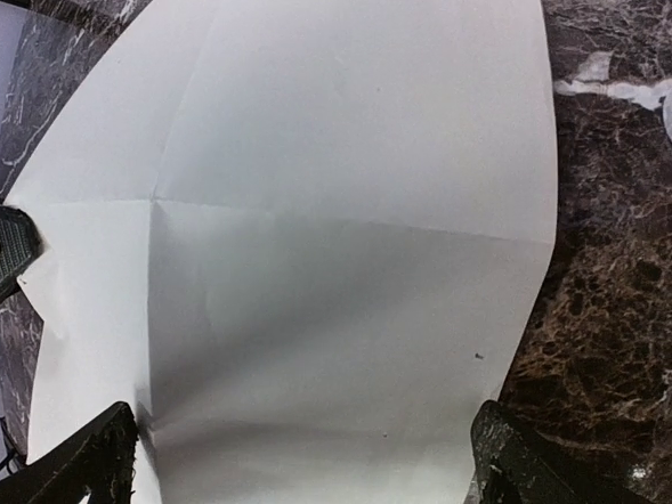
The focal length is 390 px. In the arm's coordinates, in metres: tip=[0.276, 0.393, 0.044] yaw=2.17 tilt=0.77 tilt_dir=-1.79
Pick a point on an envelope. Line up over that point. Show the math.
Envelope: at (289, 198)
Where the gripper would land: (349, 401)
Offset right in the picture ≈ -0.022 m
Offset up in the picture ≈ 0.066 m
Picture right, in the arm's axes = (cos(yaw), sin(yaw)) = (cos(2.17), sin(2.17)) = (-0.564, 0.826)
Picture up, in the arm's axes = (-sin(yaw), cos(yaw)) = (-0.826, -0.564)
Move = offset right · picture right + offset up · picture up = -0.022 · (-0.564, 0.826) + 0.066 · (-0.826, -0.564) = (-0.042, -0.055) m
New position = tip + move = (0.276, 0.393) + (-0.042, -0.055) = (0.234, 0.338) m
Length of the move = √((-0.042)² + (-0.055)²) = 0.069 m
Lined up already (within 0.02 m)? 0.069 ≥ 0.02, so no
